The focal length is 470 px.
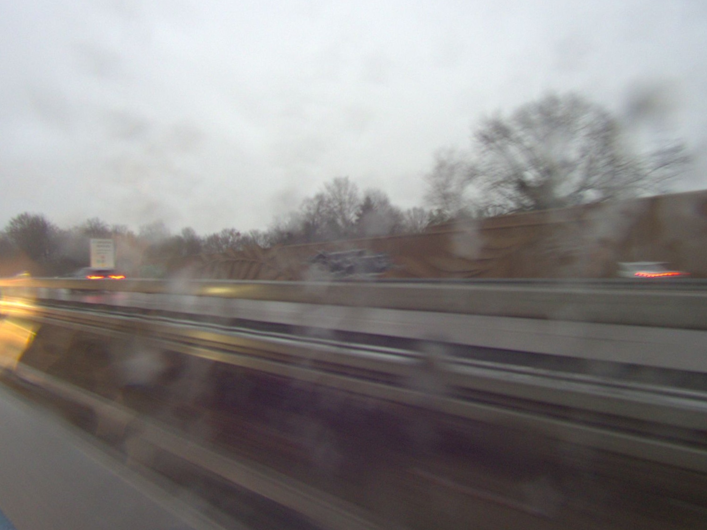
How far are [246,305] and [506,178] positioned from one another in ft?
126

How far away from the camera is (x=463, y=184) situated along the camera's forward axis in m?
46.2

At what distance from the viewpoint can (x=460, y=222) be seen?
40190mm

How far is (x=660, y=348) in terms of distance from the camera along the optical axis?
272 cm

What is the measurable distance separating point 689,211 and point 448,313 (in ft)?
91.5

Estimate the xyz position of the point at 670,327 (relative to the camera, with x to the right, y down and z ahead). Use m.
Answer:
(1.65, 0.32, 2.47)

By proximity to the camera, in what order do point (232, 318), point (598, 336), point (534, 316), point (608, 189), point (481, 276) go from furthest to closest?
1. point (608, 189)
2. point (481, 276)
3. point (232, 318)
4. point (534, 316)
5. point (598, 336)

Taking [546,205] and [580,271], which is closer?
[580,271]

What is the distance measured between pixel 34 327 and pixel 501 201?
110ft

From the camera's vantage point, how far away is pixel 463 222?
4003 cm

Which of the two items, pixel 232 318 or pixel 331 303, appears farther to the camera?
pixel 232 318

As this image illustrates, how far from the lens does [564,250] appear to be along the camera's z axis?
61.2 feet

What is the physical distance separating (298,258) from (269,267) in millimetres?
4196

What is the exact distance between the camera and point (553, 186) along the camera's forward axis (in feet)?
128

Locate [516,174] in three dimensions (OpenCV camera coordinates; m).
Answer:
(13.50, -7.28, 39.14)

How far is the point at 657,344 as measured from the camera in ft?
8.54

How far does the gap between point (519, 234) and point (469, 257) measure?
8.98 ft

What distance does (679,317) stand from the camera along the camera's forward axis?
95.6 inches

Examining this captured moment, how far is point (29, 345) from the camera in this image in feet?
30.1

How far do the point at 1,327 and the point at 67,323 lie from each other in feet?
21.8

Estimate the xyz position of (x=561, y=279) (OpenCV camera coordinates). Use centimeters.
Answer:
(824, 56, 1880)

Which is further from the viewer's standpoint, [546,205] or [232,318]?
[546,205]

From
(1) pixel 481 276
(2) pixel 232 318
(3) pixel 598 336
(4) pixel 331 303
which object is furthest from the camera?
(1) pixel 481 276
